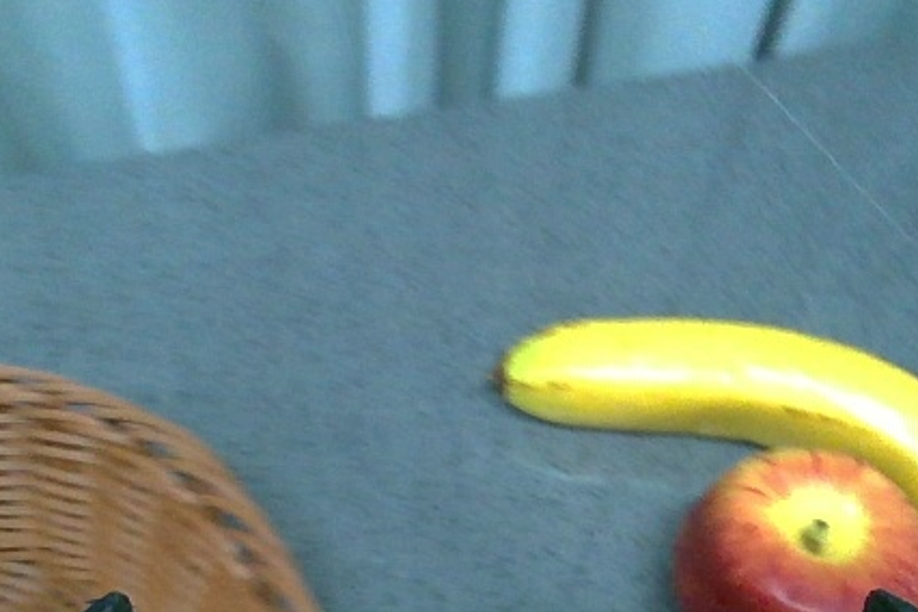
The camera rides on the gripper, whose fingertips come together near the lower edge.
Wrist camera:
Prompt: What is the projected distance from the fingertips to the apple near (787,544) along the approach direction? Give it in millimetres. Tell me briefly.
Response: Around 104 mm to go.

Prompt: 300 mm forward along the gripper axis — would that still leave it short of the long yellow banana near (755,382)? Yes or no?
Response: no

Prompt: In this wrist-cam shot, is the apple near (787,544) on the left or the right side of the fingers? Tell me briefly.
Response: For the apple near (787,544), it's right.

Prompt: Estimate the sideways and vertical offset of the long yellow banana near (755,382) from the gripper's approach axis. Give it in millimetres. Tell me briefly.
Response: Shift 113 mm right and 67 mm down.

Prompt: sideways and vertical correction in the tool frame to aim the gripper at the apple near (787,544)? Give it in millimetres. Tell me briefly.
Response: It's 93 mm right and 72 mm down.

